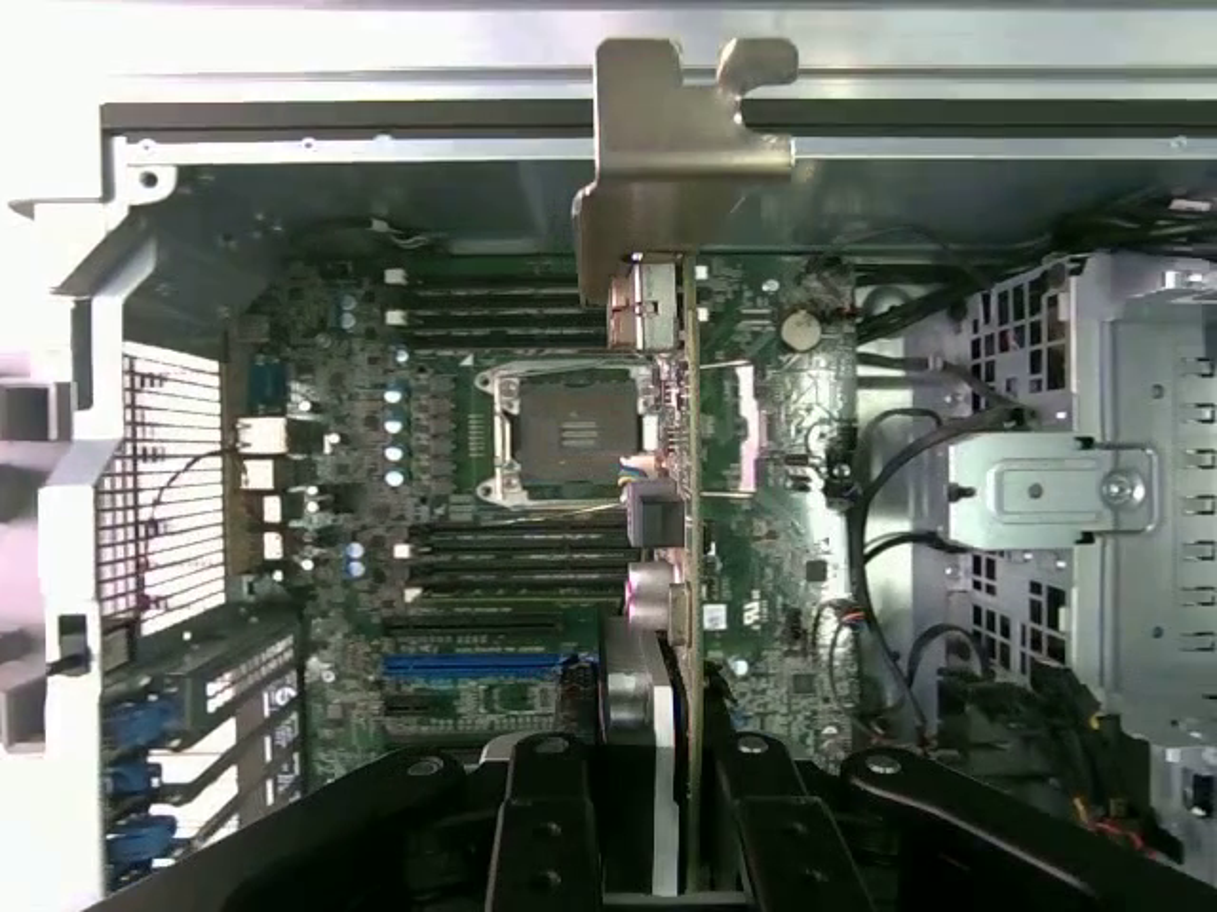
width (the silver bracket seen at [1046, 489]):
47 millimetres
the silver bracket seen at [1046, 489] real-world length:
86 millimetres
